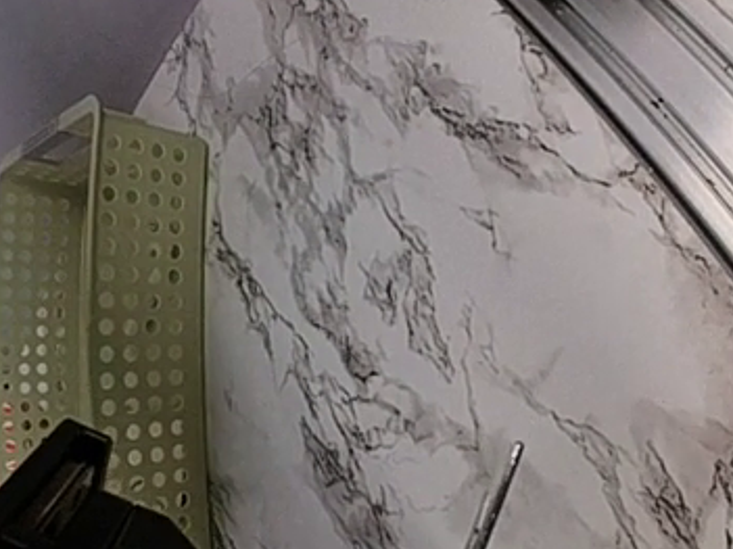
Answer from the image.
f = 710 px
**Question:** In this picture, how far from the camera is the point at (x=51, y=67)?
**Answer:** Depth: 21.3 inches.

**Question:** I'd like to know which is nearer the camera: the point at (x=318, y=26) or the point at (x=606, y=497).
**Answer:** the point at (x=606, y=497)

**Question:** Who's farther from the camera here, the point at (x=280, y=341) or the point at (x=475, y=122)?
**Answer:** I'd go with the point at (x=280, y=341).

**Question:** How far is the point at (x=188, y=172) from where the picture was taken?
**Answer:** 16.7 inches from the camera.

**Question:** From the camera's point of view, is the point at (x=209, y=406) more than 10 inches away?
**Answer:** yes

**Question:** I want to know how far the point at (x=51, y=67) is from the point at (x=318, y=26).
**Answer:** About 11.5 inches.

